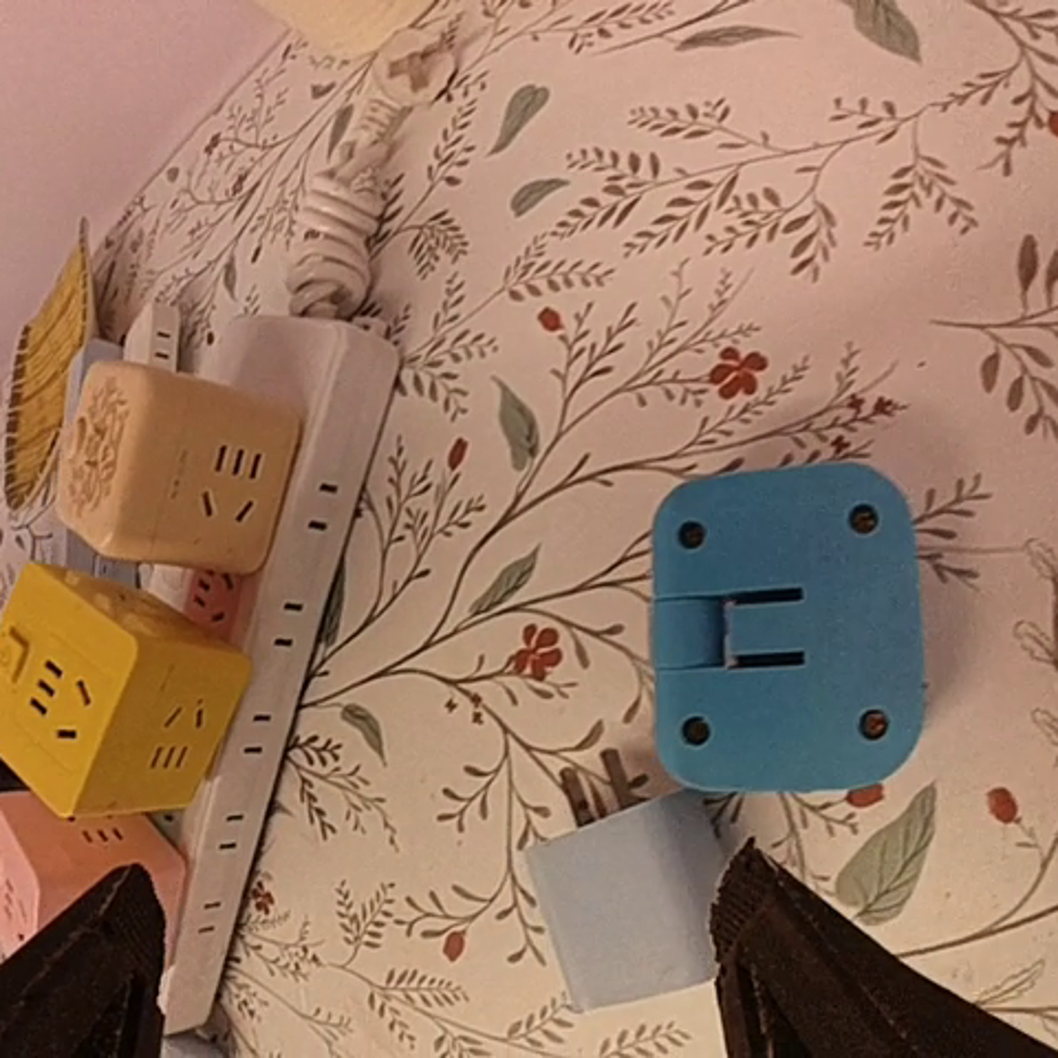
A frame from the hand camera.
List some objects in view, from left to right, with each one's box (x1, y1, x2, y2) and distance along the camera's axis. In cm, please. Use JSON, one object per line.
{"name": "white spiral object", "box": [289, 170, 384, 320], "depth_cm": 26.6}
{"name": "blue block", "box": [525, 791, 725, 1012], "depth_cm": 14.1}
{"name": "blue block", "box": [652, 463, 924, 791], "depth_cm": 13.4}

